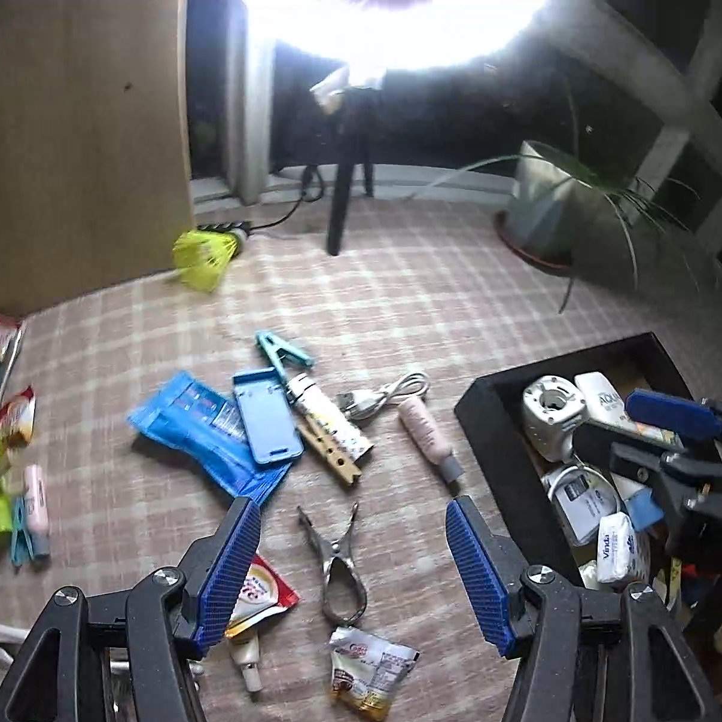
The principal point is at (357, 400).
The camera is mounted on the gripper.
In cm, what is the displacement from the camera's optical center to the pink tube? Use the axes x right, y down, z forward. (5.6, 2.2, 27.1)
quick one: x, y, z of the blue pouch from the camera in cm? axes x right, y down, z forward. (-11.5, 1.8, 25.5)
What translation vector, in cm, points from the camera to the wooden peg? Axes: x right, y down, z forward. (-1.8, 3.5, 26.2)
